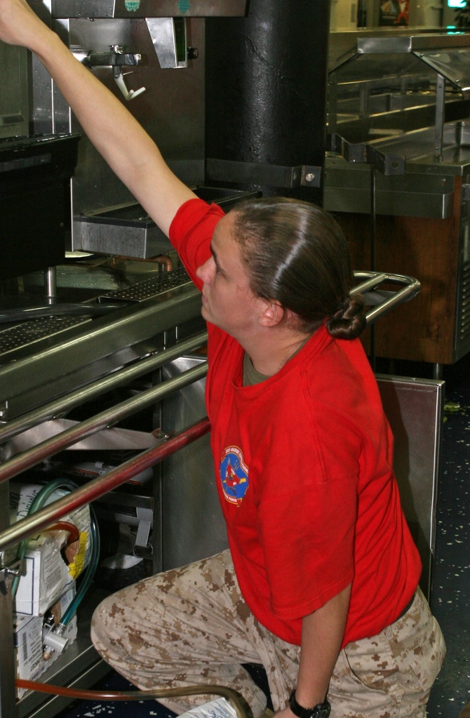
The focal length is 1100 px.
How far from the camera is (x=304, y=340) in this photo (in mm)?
1645

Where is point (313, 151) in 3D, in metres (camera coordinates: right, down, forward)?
(0.22, -0.58, 3.10)

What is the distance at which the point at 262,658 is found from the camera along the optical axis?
6.06ft

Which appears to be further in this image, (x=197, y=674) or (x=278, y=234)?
(x=197, y=674)

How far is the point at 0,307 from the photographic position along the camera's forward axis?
2.14m

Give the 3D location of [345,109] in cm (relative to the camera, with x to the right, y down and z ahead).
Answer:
(47, -107, 473)

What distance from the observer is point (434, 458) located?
2389 mm

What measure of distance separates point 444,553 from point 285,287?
1.76m

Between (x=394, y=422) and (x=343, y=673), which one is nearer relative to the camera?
(x=343, y=673)

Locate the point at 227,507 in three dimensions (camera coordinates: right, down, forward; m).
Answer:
(-0.01, 0.23, 1.71)

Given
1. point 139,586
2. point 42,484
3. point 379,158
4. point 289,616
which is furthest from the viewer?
point 379,158

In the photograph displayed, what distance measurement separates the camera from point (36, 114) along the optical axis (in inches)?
95.2

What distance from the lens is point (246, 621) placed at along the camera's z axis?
1863 millimetres

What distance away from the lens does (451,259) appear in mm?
4271

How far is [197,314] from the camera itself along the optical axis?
91.8 inches

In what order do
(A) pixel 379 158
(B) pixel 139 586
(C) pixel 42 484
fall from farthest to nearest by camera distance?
1. (A) pixel 379 158
2. (C) pixel 42 484
3. (B) pixel 139 586

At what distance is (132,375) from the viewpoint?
6.04 feet

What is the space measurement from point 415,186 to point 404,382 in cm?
200

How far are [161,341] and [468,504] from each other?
4.99 ft

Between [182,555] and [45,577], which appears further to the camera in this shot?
[182,555]

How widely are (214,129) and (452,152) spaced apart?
222cm

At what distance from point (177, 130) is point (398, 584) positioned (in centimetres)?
159

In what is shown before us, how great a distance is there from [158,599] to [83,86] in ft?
3.01
